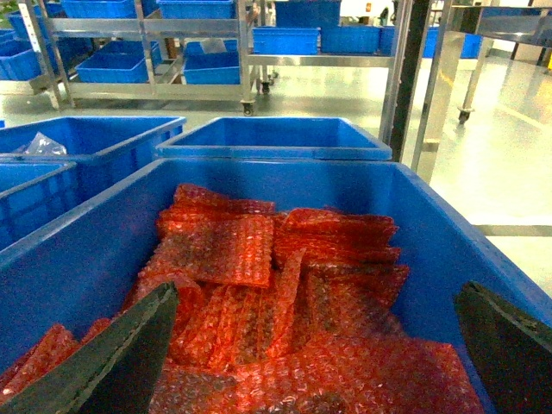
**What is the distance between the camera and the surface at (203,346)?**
26.6 cm

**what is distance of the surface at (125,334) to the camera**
7.4 cm

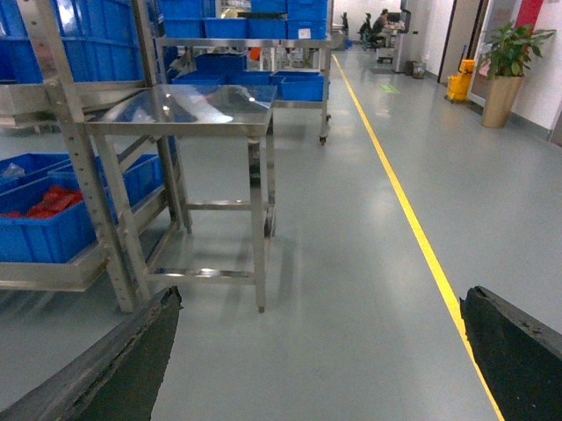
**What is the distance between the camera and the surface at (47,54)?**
90.8 cm

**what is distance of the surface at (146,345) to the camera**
7.8 cm

